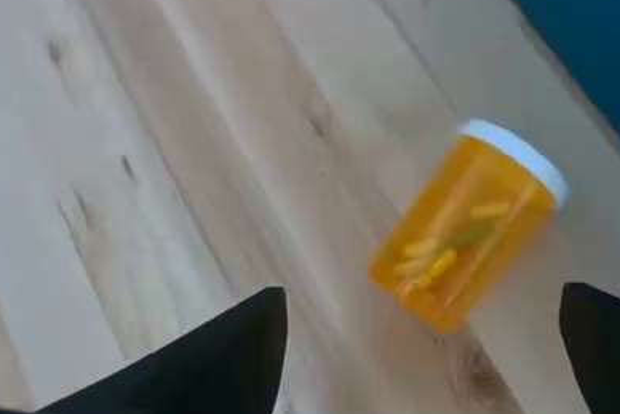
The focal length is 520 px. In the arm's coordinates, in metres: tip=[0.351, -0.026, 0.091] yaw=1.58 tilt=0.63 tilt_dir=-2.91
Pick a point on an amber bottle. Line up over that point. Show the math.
Amber bottle: pixel (464, 226)
Going straight down, the gripper lands at: (436, 327)
Offset right in the image ≈ 0.010 m
Offset up in the image ≈ 0.033 m
Image right, in the arm's axes = (cos(yaw), sin(yaw)) = (cos(1.58), sin(1.58)) = (-0.009, 1.000)
Image up, in the arm's axes = (-sin(yaw), cos(yaw)) = (-1.000, -0.009)
Move = offset right × image right + offset up × image up = 0.010 × (-0.009, 1.000) + 0.033 × (-1.000, -0.009) = (-0.033, 0.010) m
Goal = tip + move = (0.351, -0.026) + (-0.033, 0.010) = (0.318, -0.016) m
Distance to move = √((-0.033)² + 0.010²) = 0.034 m
Lined up before moving (within 0.02 m)? 0.034 ≥ 0.02, so no
